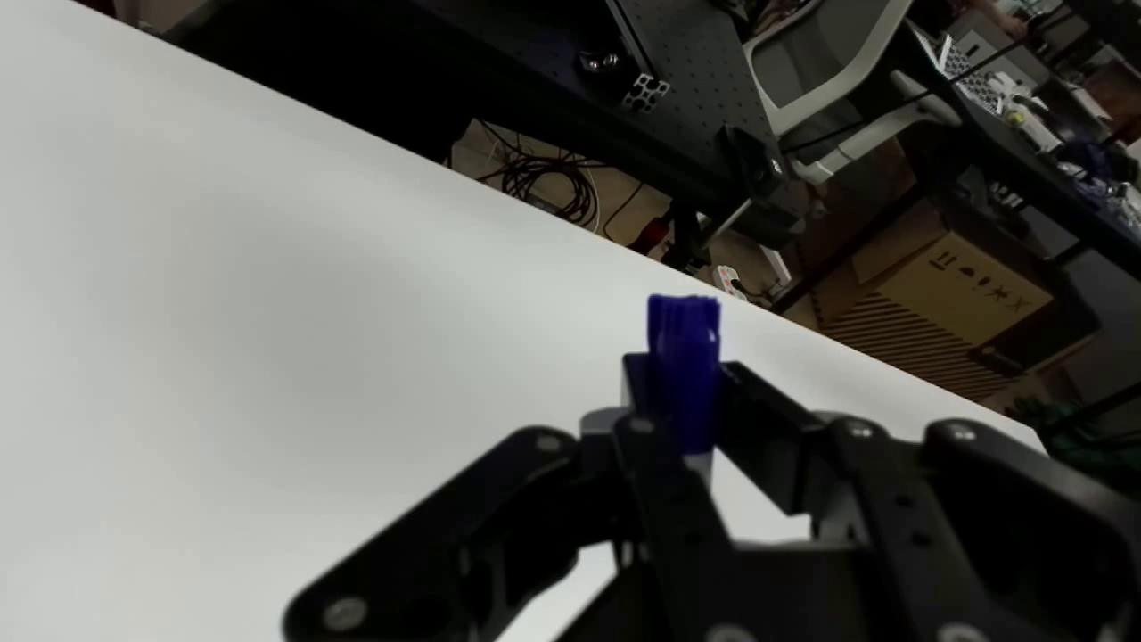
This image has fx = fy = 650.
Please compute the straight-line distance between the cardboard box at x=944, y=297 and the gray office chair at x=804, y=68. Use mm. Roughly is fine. 862 millimetres
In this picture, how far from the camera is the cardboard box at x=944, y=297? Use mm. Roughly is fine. 2067 millimetres
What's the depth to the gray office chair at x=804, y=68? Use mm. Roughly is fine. 1800 millimetres
